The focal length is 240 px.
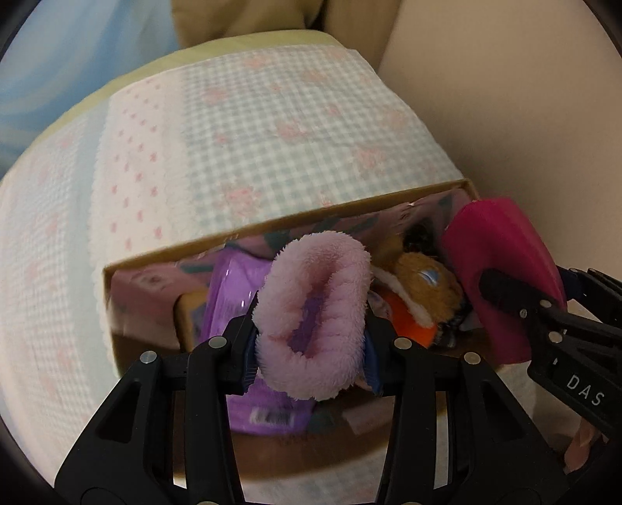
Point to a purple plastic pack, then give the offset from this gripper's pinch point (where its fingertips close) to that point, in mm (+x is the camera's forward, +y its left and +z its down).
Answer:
(229, 295), offset (21, 54, 3)

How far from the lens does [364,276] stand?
10.3 cm

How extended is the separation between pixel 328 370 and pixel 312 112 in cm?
33.0

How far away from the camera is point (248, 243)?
0.160 metres

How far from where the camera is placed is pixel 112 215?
0.241 meters

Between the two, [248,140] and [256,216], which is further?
[248,140]

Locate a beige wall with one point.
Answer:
(525,97)

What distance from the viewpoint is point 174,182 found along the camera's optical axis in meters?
0.263

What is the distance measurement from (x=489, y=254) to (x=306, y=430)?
0.596ft

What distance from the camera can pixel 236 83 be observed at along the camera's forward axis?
327 millimetres

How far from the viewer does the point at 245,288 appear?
15.3 cm

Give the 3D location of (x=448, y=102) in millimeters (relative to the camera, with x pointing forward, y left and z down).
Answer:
(410, -313, -309)

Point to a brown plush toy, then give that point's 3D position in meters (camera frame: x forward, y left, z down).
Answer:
(428, 288), at (0.162, -0.089, 0.037)

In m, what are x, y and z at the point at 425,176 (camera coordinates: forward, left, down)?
(0.289, -0.155, -0.084)

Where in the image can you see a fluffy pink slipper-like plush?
(315, 311)

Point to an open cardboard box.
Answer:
[272, 223]

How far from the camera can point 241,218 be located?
255 millimetres

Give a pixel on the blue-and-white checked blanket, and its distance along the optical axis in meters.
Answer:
(253, 128), 0.296 meters

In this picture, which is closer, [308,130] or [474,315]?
[474,315]

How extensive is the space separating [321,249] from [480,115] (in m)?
0.490

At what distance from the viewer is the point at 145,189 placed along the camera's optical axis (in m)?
0.256

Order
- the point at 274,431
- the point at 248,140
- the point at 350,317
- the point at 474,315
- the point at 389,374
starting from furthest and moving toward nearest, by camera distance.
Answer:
the point at 248,140 > the point at 474,315 > the point at 274,431 > the point at 350,317 > the point at 389,374

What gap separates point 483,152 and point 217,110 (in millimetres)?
508
